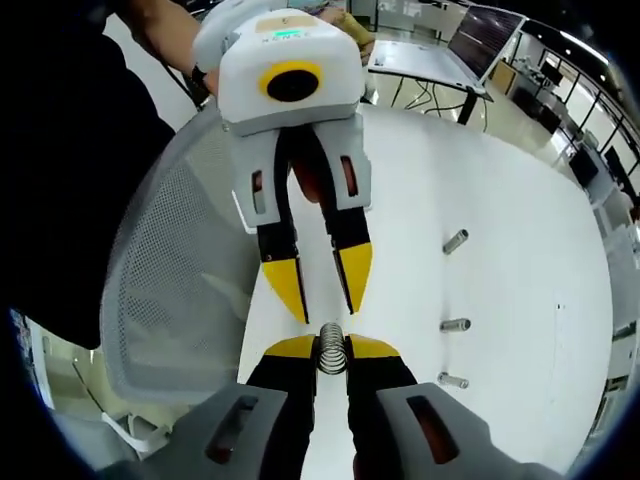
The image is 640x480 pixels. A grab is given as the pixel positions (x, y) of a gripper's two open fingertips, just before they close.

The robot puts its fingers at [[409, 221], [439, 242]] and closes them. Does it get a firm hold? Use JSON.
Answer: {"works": false, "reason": "misses"}

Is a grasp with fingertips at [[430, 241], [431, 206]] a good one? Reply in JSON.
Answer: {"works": false, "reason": "misses"}

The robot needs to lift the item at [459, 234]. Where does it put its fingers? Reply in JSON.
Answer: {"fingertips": [[446, 233], [462, 253]]}

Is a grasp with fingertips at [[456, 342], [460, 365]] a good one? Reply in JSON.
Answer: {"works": false, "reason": "misses"}

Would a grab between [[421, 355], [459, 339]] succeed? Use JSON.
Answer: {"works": false, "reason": "slips"}

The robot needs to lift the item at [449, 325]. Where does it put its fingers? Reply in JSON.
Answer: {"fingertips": [[451, 314], [455, 337]]}

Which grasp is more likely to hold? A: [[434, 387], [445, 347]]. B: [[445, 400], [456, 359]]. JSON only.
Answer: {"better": "B", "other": "misses"}

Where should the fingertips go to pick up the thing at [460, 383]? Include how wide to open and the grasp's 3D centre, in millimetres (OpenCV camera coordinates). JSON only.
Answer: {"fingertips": [[433, 395], [468, 366]], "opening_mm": 59, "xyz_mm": [151, 168, 187]}

